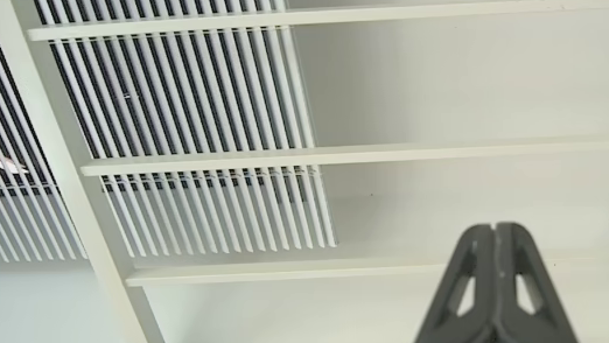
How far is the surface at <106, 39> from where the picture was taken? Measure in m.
The camera is 0.904 m from the surface at <106, 39>.
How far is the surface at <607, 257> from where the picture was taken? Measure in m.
The camera is 0.812 m from the surface at <607, 257>.
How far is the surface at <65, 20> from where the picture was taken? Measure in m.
The camera is 0.912 m from the surface at <65, 20>.
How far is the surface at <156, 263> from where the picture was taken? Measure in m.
The camera is 1.120 m from the surface at <156, 263>.
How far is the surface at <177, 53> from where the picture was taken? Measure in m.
The camera is 0.884 m from the surface at <177, 53>.
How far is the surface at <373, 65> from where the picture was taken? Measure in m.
The camera is 1.040 m from the surface at <373, 65>.
